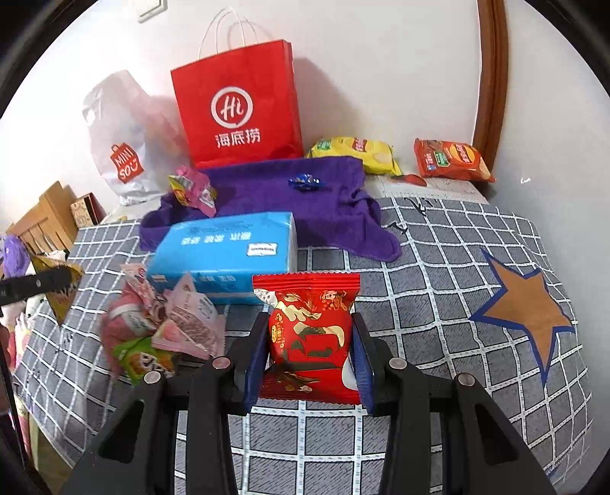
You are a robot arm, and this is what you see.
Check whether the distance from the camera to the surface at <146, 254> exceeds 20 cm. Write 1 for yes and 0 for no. 1
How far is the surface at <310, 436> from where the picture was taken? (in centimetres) about 13.8 cm
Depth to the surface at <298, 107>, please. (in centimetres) about 44.5 cm
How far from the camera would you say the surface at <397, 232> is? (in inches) about 11.6 in
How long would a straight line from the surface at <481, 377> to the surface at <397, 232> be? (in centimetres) about 20.7 cm
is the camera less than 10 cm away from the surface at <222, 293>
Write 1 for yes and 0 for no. 0
